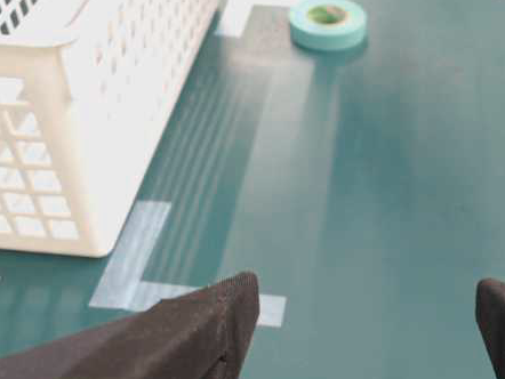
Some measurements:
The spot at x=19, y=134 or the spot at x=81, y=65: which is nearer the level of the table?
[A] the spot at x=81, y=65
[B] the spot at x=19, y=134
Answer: [B]
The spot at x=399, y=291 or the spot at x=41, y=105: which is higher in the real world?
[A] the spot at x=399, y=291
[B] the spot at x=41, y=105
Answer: [B]
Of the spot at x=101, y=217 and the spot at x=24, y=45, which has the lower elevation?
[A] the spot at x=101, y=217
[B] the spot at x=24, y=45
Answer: [A]
